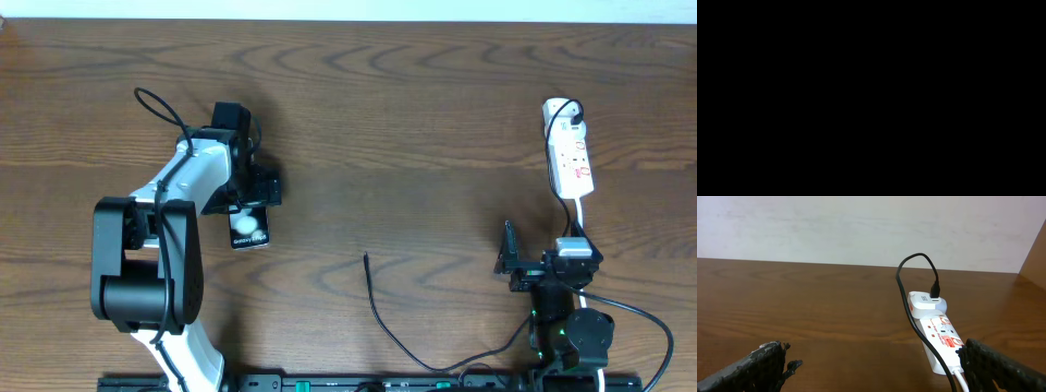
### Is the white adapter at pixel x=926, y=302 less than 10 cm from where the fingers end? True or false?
False

